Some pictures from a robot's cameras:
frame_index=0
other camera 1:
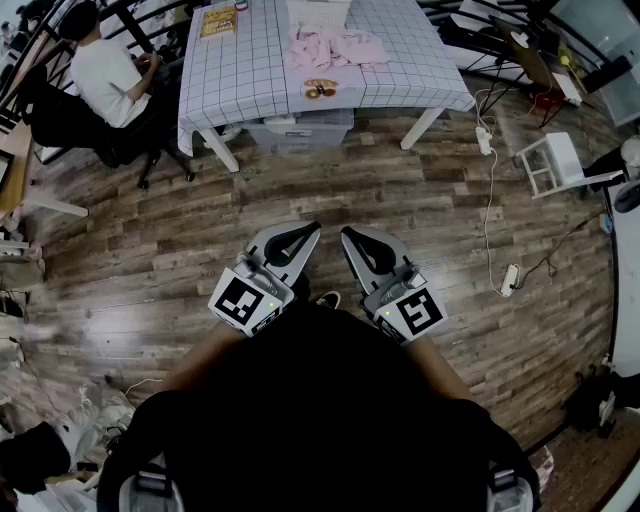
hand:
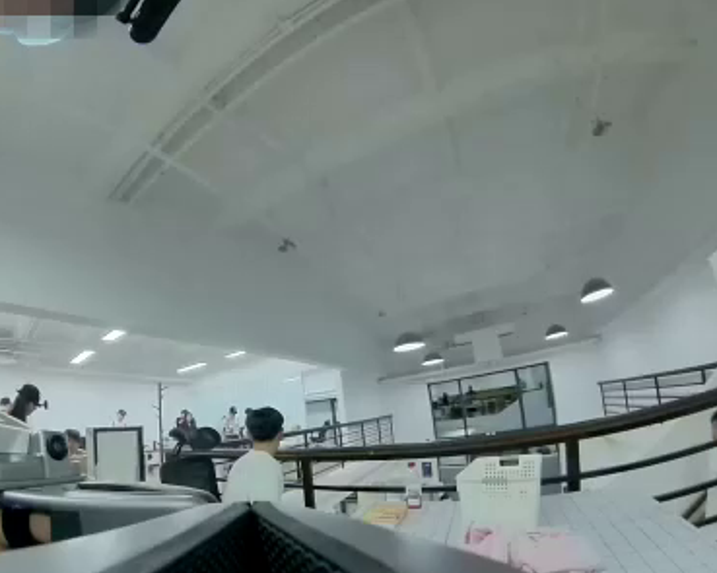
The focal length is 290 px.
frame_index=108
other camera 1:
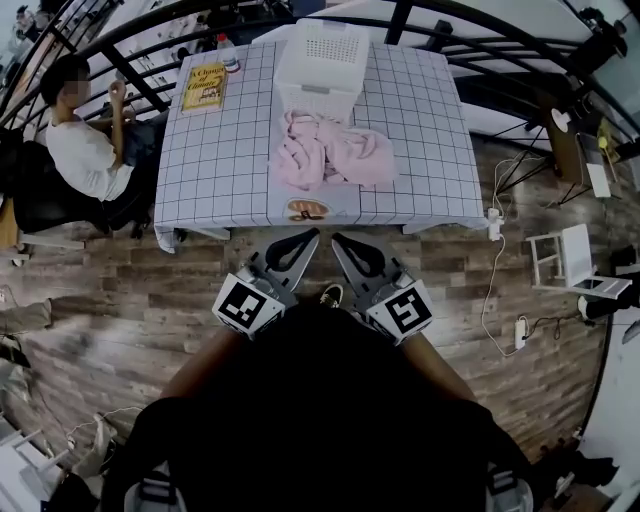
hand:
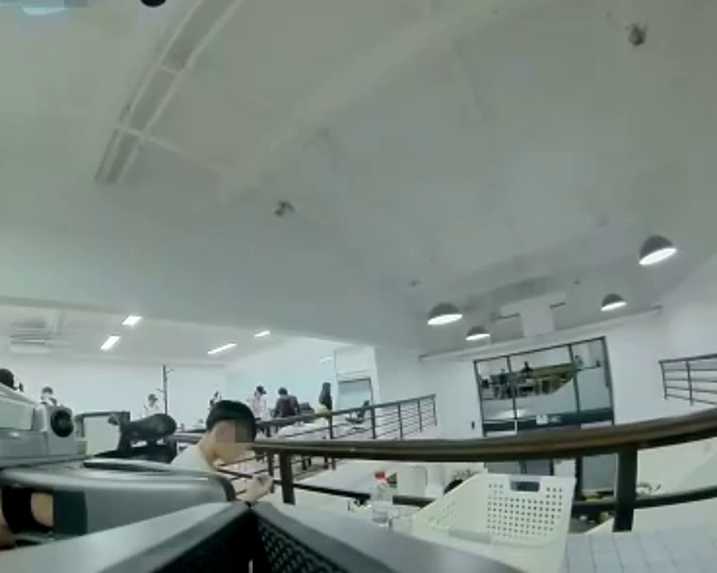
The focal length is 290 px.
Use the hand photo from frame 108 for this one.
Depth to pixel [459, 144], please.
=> About 3.32 metres.
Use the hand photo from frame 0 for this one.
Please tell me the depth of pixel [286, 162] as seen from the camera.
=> 2.83 metres or so.
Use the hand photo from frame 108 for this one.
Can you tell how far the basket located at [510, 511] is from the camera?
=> Roughly 0.61 metres.
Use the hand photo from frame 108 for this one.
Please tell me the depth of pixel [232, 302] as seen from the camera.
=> Approximately 3.07 metres.
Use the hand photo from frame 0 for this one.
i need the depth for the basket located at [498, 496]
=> Looks like 0.75 metres.
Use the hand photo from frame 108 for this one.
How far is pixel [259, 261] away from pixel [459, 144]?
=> Approximately 2.64 metres.
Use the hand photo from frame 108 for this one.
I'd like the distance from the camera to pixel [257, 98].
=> Close to 2.22 metres.
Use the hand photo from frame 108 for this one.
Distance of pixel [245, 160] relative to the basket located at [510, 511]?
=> They're about 3.15 metres apart.
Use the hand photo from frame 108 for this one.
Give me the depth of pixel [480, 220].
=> Roughly 4.70 metres.
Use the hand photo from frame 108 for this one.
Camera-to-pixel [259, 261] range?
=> Depth: 3.49 metres.
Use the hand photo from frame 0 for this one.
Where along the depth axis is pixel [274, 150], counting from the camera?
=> Approximately 2.67 metres.
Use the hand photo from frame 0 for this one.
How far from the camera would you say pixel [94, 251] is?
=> It's 1.92 metres away.
